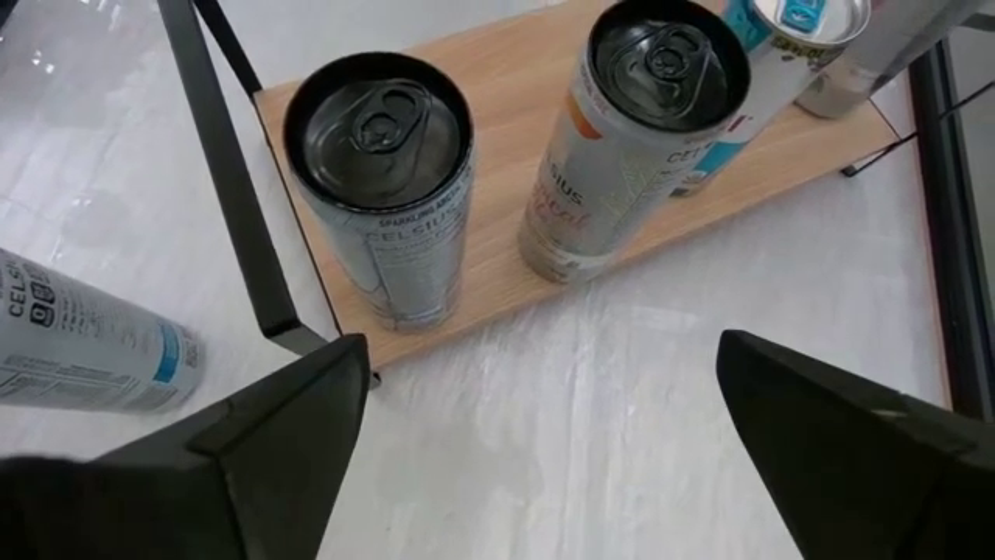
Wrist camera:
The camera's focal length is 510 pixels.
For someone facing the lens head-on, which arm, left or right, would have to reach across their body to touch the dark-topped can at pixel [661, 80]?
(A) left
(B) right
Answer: B
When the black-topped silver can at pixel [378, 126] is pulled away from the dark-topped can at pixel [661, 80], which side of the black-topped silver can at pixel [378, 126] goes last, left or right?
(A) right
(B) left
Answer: A
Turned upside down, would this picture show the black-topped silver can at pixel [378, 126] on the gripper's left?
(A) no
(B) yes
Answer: A
